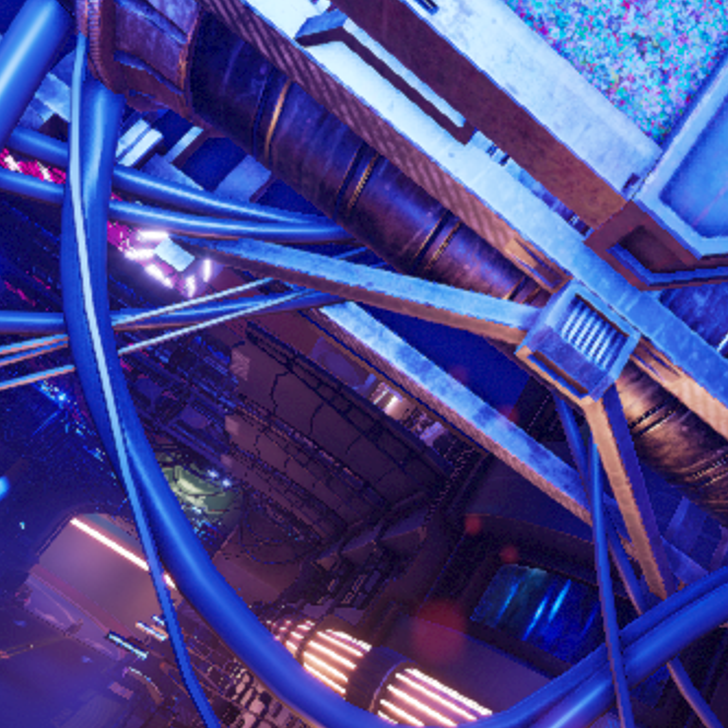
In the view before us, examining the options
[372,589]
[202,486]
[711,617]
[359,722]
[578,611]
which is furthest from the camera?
[202,486]

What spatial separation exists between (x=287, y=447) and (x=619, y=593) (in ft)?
32.3

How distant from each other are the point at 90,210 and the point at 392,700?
5858 millimetres

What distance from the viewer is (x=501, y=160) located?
3412 mm

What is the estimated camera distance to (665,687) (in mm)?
7323

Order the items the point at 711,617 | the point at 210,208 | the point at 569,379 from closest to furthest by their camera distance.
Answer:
the point at 569,379 < the point at 711,617 < the point at 210,208

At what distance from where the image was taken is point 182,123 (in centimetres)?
537

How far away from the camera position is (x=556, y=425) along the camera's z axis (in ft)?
35.1

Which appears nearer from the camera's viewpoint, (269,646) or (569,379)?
(569,379)

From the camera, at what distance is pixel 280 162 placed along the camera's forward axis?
3899 millimetres

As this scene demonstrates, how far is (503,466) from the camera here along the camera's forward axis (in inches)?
394

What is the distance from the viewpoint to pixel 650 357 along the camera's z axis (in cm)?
296

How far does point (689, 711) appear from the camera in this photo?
6718mm

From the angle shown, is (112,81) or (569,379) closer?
(569,379)

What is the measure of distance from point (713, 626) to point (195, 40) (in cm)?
400

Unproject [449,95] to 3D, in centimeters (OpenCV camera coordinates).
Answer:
(29, -82, 235)

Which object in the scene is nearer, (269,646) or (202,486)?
(269,646)

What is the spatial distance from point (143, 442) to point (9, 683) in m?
43.5

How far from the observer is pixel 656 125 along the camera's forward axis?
2354 millimetres

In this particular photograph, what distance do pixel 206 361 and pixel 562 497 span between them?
31324mm

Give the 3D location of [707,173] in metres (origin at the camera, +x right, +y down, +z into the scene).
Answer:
(1.13, -0.62, 2.26)

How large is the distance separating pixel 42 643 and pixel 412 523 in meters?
51.9

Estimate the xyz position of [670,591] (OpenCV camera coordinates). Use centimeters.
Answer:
(217, 160, 449)
